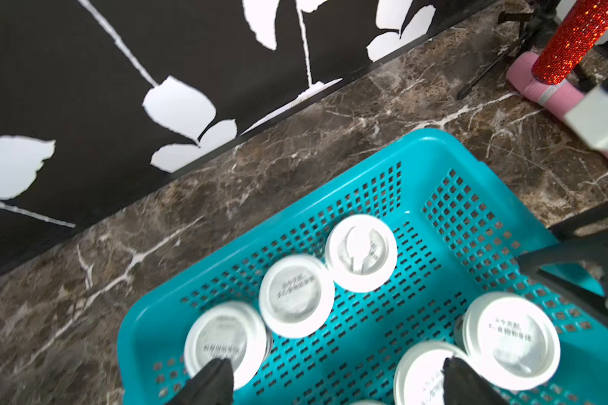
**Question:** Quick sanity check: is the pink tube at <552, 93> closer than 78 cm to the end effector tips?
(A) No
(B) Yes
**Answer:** B

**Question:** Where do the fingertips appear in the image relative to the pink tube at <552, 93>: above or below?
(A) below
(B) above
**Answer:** A

